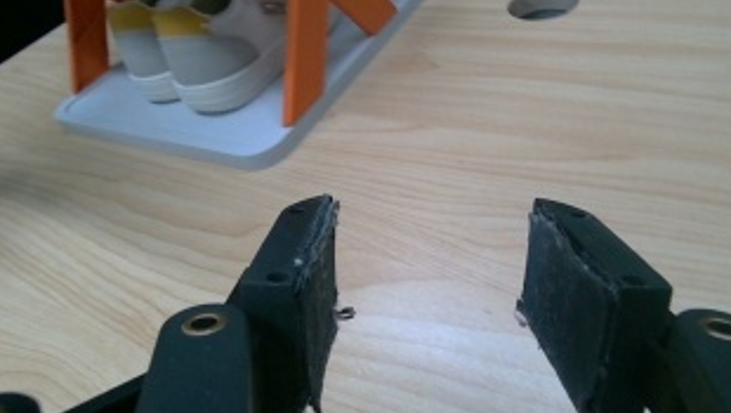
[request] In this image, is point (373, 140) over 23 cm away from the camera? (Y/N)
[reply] Y.
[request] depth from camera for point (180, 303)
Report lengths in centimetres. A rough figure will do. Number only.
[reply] 26
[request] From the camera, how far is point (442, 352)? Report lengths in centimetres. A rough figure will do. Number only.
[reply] 20
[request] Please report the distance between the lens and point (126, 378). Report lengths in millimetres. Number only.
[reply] 233
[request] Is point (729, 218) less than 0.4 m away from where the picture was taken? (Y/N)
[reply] Y.
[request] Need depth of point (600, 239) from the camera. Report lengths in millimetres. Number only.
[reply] 84
